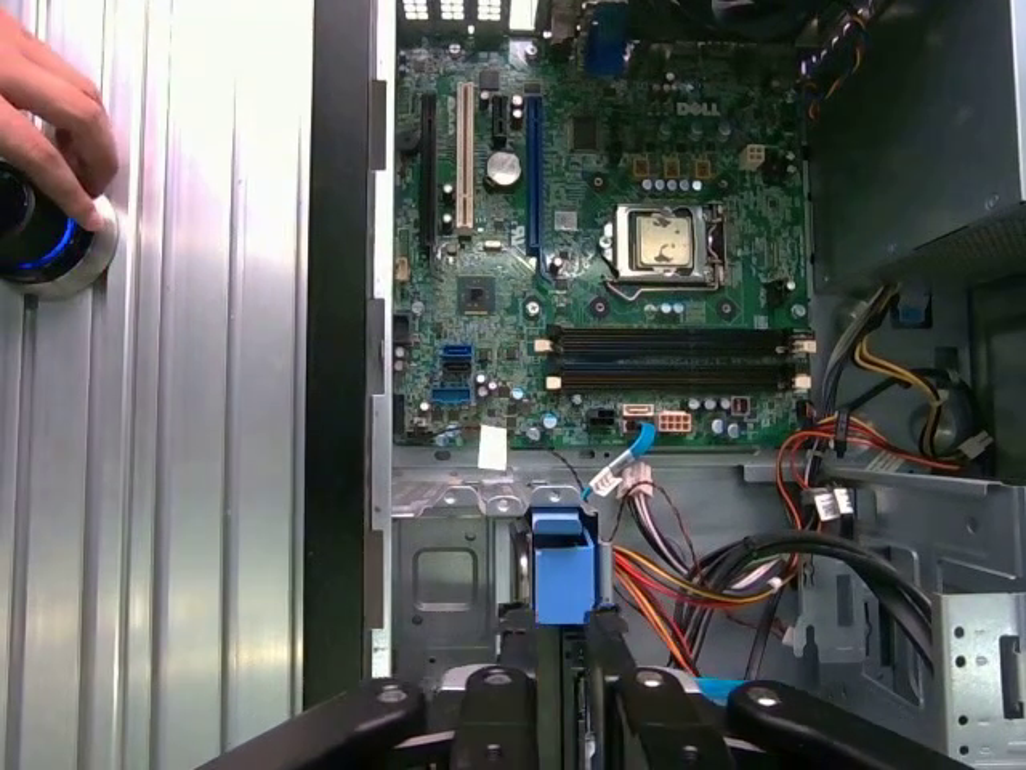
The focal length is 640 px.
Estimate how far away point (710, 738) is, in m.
0.090
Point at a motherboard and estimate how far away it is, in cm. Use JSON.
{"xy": [600, 231], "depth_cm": 37.3}
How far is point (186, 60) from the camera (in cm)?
38.7
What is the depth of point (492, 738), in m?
0.090
